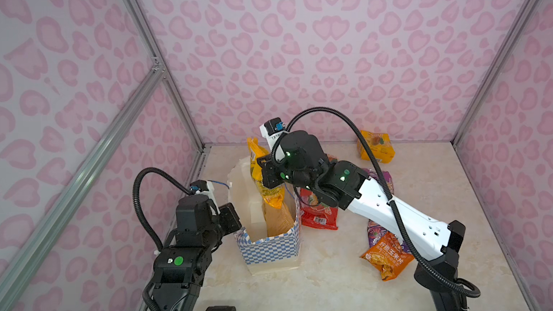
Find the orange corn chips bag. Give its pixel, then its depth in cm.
(388, 254), 85.1 cm
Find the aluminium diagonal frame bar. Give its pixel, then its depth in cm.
(50, 229), 53.2 cm
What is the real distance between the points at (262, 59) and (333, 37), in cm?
26.4
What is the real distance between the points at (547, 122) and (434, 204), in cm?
42.9
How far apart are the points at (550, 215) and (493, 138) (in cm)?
35.1
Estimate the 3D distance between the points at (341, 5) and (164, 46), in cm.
60.8
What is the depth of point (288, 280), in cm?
84.8
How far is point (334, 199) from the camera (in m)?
0.484
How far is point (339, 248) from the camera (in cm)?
92.1
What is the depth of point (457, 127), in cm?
121.2
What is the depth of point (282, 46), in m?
0.929
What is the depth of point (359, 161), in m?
1.155
